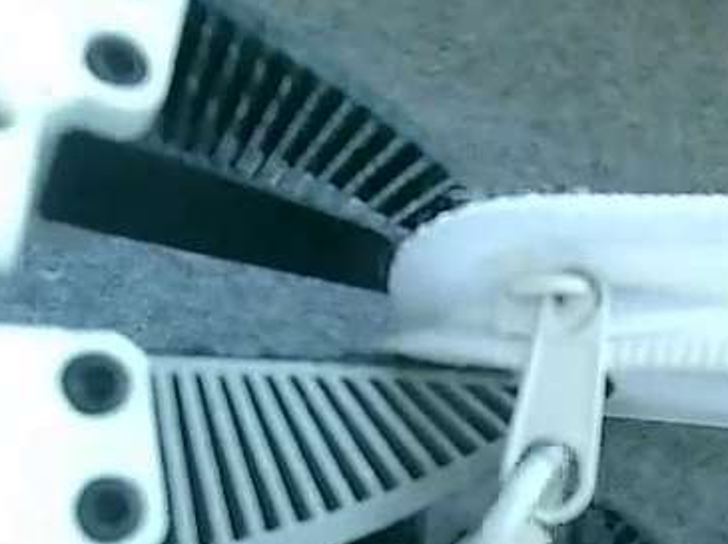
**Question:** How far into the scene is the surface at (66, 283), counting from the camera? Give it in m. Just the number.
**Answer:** 0.303

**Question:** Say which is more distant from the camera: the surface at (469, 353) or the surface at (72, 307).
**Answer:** surface at (72, 307)

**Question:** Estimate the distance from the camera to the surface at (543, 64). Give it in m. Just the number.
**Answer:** 0.376

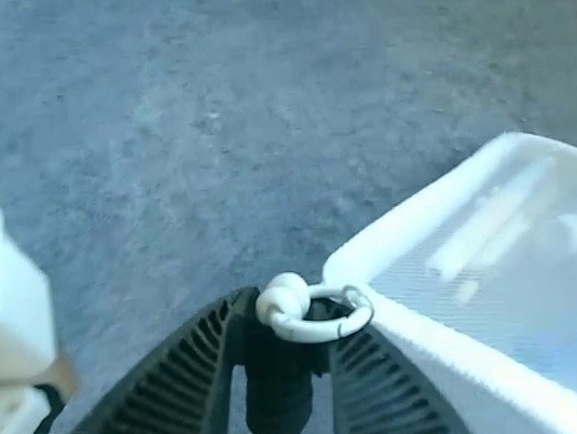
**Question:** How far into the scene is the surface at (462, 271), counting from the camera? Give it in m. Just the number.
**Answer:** 0.234

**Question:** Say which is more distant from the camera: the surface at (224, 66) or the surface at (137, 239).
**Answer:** surface at (224, 66)

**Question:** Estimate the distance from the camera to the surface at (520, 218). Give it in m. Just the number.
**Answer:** 0.250

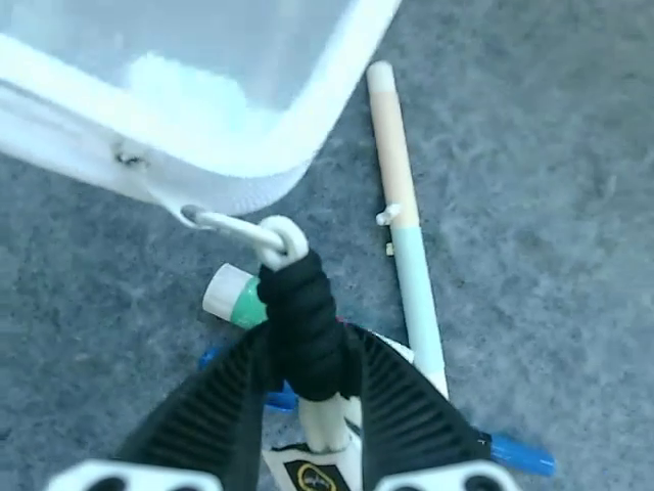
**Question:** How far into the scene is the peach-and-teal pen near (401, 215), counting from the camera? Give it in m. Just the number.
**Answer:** 0.184

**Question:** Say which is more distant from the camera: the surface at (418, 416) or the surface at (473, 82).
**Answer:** surface at (473, 82)

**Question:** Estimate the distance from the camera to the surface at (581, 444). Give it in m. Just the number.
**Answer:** 0.183

